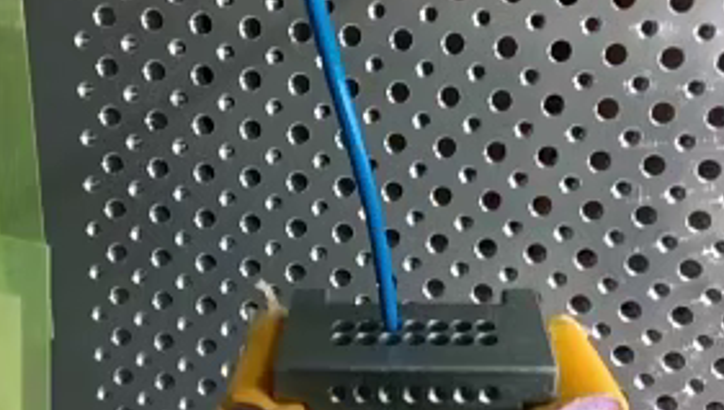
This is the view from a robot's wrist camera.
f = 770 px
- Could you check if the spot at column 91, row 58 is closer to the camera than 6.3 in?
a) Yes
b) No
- b
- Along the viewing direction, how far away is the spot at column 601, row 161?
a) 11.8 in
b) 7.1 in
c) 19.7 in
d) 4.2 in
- a
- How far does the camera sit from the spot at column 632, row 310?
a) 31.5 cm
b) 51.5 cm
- a
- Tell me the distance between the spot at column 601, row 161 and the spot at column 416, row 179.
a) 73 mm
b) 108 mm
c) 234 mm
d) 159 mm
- a
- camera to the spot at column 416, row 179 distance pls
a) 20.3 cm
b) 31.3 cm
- b
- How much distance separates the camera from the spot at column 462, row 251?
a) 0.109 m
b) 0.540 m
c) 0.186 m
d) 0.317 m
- d
